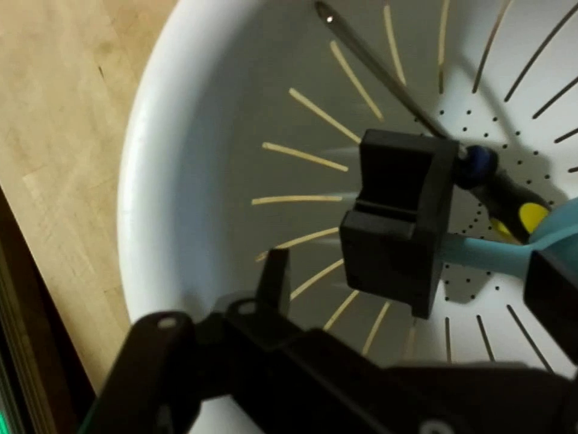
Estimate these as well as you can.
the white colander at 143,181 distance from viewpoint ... 15.7 centimetres
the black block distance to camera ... 19.8 centimetres
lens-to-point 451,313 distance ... 26.8 centimetres
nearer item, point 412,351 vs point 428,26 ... point 428,26
